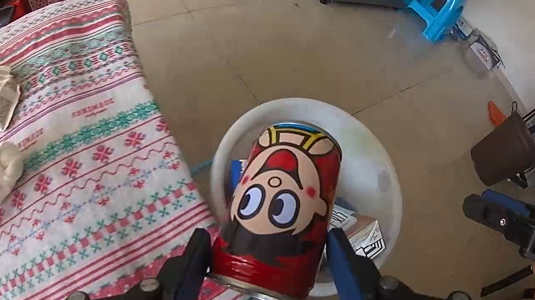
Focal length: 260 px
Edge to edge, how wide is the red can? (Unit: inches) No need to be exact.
2
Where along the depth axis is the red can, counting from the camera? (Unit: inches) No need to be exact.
4
